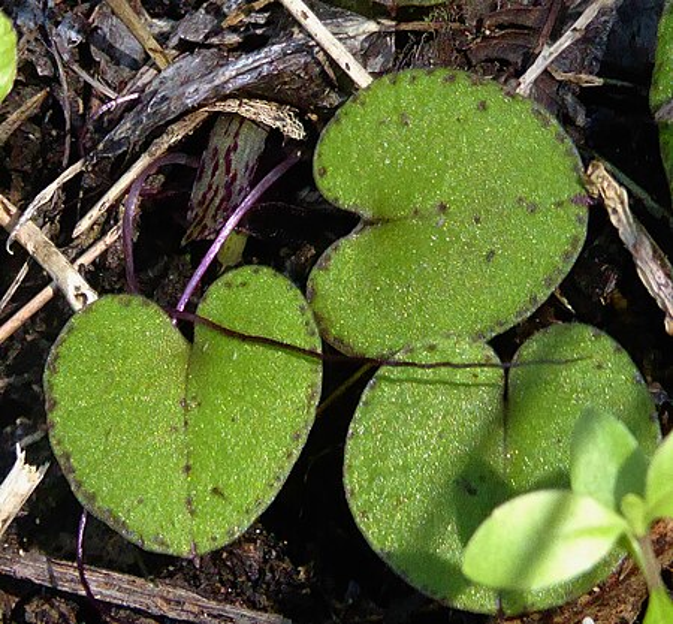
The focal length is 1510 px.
The green heart-shaped leaf at (479, 451) — how wide is it in reality in inches? A rough figure will do. Tell me briefly.
Close to 1 inch.
